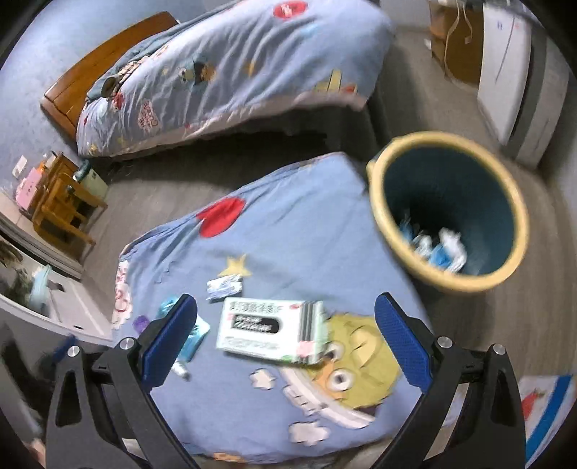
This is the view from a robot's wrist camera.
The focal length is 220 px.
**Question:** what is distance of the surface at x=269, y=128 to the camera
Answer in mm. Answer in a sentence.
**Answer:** The range from the camera to the surface at x=269, y=128 is 572 mm.

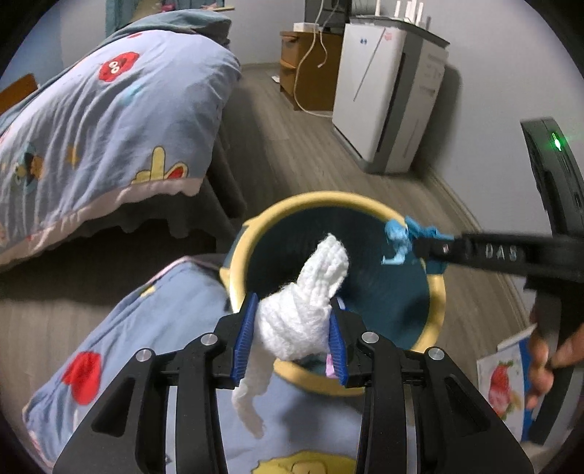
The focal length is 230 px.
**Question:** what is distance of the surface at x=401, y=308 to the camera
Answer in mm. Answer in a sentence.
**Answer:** The range from the camera to the surface at x=401, y=308 is 309 mm.

